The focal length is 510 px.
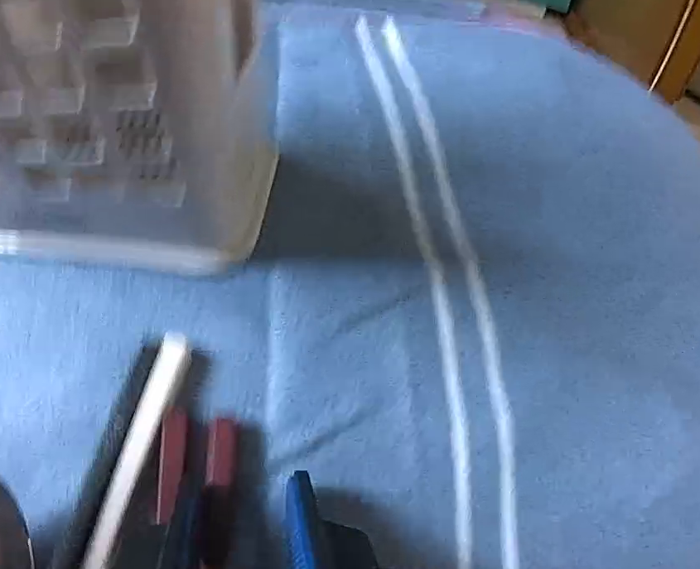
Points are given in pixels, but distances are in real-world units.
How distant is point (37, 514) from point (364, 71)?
8.56 inches

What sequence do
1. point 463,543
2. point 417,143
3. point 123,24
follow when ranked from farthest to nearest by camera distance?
point 417,143
point 463,543
point 123,24

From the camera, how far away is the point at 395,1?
10.22 inches

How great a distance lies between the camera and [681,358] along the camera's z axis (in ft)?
0.536

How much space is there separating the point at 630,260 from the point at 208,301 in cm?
16.1

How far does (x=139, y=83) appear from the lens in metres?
0.097

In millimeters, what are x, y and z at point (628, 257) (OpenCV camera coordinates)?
(113, -14, 184)

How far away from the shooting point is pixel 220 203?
13.7 centimetres

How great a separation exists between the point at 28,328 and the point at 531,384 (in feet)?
0.530

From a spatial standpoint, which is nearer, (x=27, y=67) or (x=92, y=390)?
(x=27, y=67)

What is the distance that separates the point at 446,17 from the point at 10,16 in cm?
23.3

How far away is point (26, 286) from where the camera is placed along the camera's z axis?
0.491 feet

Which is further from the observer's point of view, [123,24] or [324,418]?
[324,418]

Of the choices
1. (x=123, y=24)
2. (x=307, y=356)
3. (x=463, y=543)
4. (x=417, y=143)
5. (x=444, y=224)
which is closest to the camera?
(x=123, y=24)

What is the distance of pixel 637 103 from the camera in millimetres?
243

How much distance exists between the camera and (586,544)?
0.409ft

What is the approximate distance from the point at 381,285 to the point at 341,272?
1.3cm

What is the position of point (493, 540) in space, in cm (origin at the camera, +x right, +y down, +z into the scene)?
(4.2, 6.7, 12.3)

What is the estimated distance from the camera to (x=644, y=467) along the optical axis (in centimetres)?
13.9

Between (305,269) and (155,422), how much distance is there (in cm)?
6.7

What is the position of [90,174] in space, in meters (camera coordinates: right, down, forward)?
(-0.067, -0.031, 0.121)

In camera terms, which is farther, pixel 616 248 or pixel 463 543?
pixel 616 248

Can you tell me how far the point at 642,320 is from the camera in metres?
0.169
